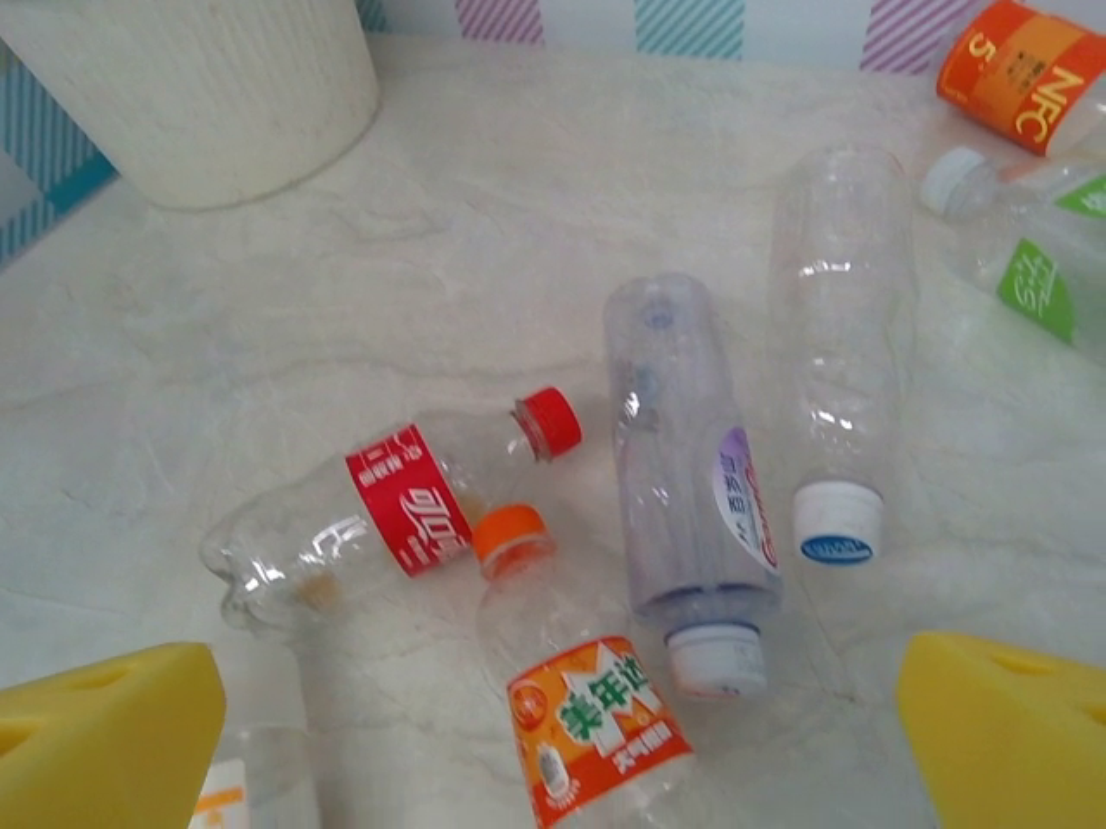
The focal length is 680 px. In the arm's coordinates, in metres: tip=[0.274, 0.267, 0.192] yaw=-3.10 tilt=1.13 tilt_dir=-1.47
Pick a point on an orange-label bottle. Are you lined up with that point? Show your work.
Orange-label bottle: pixel (597, 727)
Where the gripper would land if lowered vertically: (621, 812)
Error right in the picture ≈ -0.005 m
Error up in the picture ≈ 0.022 m
Picture right, in the arm's axes = (cos(yaw), sin(yaw)) = (cos(-3.10), sin(-3.10)) = (-0.999, -0.042)
Picture up, in the arm's axes = (-sin(yaw), cos(yaw)) = (0.042, -0.999)
Move = error right × picture right + error up × picture up = -0.005 × (-0.999, -0.042) + 0.022 × (0.042, -0.999) = (0.006, -0.022) m
Goal = tip + move = (0.274, 0.267) + (0.006, -0.022) = (0.280, 0.245) m
Distance to move = √(0.006² + (-0.022)²) = 0.023 m
Lined up (within 0.02 m)? 0.023 ≥ 0.02, so no
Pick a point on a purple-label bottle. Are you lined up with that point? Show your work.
Purple-label bottle: pixel (692, 468)
Where the gripper would land if lowered vertically: (621, 812)
Error right in the picture ≈ 0.035 m
Error up in the picture ≈ 0.112 m
Picture right, in the arm's axes = (cos(yaw), sin(yaw)) = (cos(-3.10), sin(-3.10)) = (-0.999, -0.042)
Picture up, in the arm's axes = (-sin(yaw), cos(yaw)) = (0.042, -0.999)
Move = error right × picture right + error up × picture up = 0.035 × (-0.999, -0.042) + 0.112 × (0.042, -0.999) = (-0.030, -0.113) m
Goal = tip + move = (0.274, 0.267) + (-0.030, -0.113) = (0.244, 0.154) m
Distance to move = √((-0.030)² + (-0.113)²) = 0.117 m
Lined up (within 0.02 m)? 0.117 ≥ 0.02, so no
